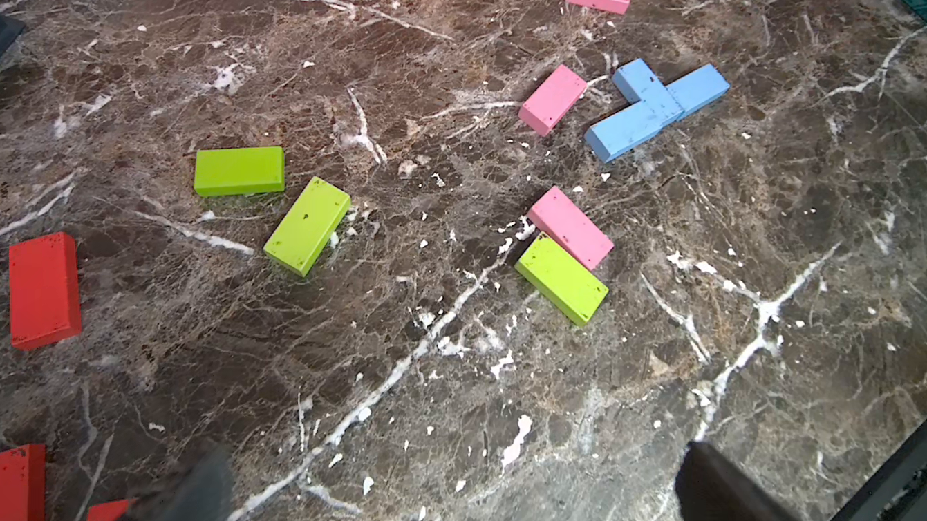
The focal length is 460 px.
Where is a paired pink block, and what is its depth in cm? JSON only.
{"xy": [556, 215], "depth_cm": 34.7}
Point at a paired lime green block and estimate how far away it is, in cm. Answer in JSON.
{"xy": [298, 238], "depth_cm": 31.4}
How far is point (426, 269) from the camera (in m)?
0.331
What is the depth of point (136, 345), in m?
0.287
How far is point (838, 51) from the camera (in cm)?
48.5
